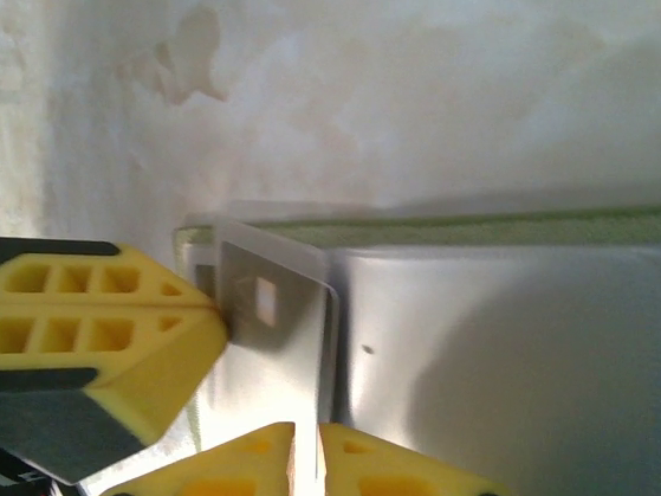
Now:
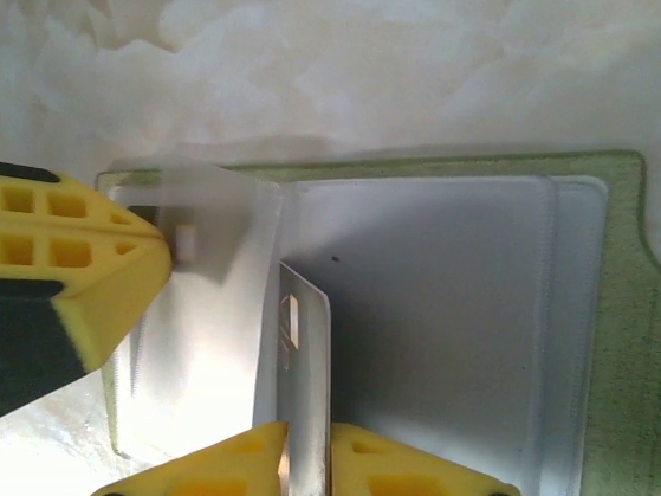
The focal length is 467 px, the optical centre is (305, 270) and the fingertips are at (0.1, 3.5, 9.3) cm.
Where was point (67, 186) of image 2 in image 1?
[126, 257]
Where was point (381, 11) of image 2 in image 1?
[423, 16]
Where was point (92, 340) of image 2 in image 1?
[142, 418]
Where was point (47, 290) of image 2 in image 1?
[82, 378]
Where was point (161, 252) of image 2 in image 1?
[209, 324]
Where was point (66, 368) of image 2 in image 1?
[123, 444]
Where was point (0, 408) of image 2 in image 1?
[76, 475]
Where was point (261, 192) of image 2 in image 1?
[305, 258]
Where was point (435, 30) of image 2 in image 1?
[495, 29]
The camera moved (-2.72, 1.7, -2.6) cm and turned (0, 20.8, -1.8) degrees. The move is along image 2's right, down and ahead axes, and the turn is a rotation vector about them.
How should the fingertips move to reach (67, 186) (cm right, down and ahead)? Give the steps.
In image 1: (126, 257)
Lens distortion: small
With the camera's turn undone = (126, 257) rotated by (0, -20.8, 1.8) degrees = (-111, 244)
Shift in x = -111 - 67 = -178 px
Pixels from centre = -111 - 305 = -416 px
Depth = (focal length * move right - pixels from centre * move ahead) / shift = (467 * (-2.72) - (-416) * (-2.6)) / (-178) = (-1270.24 - 1081.6) / (-178) = -2351.84 / (-178) = 13.2 cm
Right of the camera = (x - centre x) * depth / focal length = (67 - 305) * 13.2 / 467 = -6.7 cm
Down from the camera = (y - centre y) * depth / focal length = (186 - 270) * 13.2 / 467 = -2.4 cm
Offset = (right, down, depth) - fingertips = (-6.7, -2.4, 13.2) - (0.1, 3.5, 9.3) = (-6.8, -5.9, 3.9) cm
Between the fingers? no
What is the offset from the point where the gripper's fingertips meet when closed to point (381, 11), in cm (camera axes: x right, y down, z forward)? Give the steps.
In image 1: (423, 16)
Lens distortion: small
With the camera's turn undone = (423, 16) rotated by (0, -20.8, 1.8) degrees = (259, 24)
Shift in x = 259 - 381 = -122 px
Pixels from centre = 259 - 305 = -46 px
Depth = (focal length * move right - pixels from centre * move ahead) / shift = (467 * (-2.72) - (-46) * (-2.6)) / (-122) = (-1270.24 - 119.6) / (-122) = -1389.84 / (-122) = 11.4 cm
Right of the camera = (x - centre x) * depth / focal length = (381 - 305) * 11.4 / 467 = 1.9 cm
Down from the camera = (y - centre y) * depth / focal length = (11 - 270) * 11.4 / 467 = -6.3 cm
Offset = (right, down, depth) - fingertips = (1.9, -6.3, 11.4) - (0.1, 3.5, 9.3) = (1.8, -9.8, 2.1) cm
Between the fingers? no
